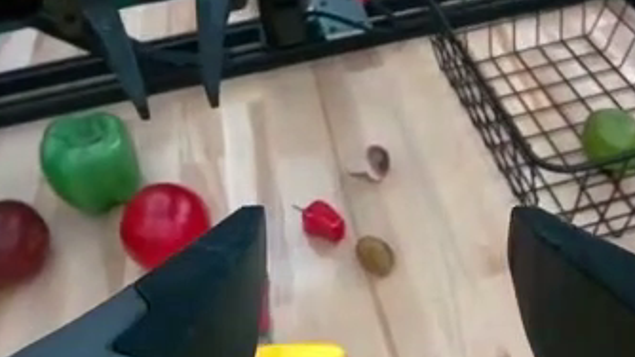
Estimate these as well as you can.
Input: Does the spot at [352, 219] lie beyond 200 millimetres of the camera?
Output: Yes.
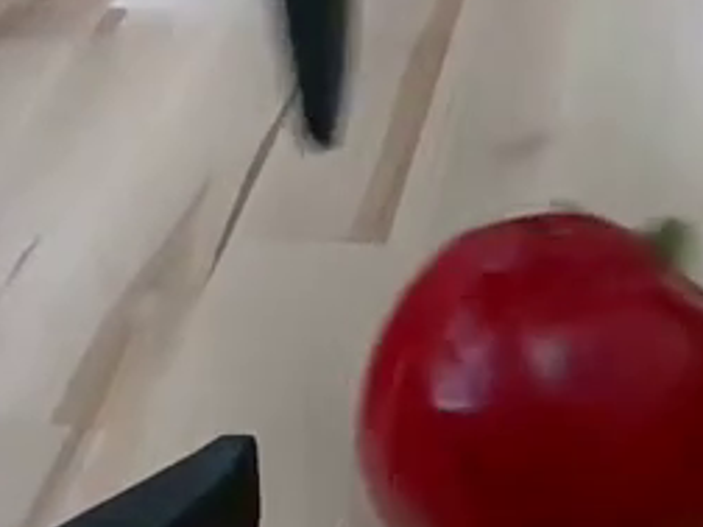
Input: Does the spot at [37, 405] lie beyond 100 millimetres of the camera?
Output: Yes.
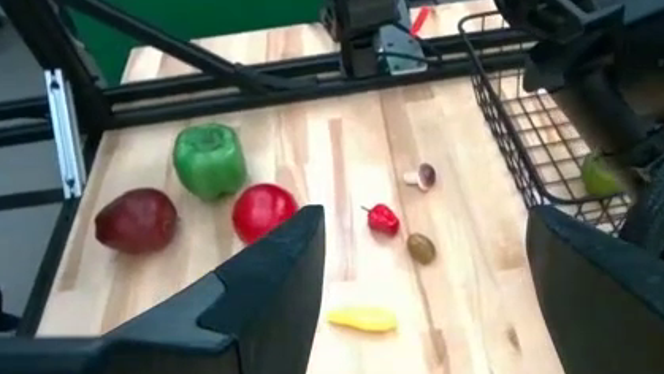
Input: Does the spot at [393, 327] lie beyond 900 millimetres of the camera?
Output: No.
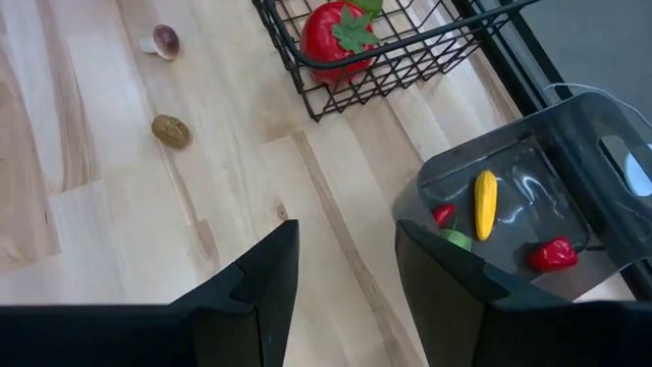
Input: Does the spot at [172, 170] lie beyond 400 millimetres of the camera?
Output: No.
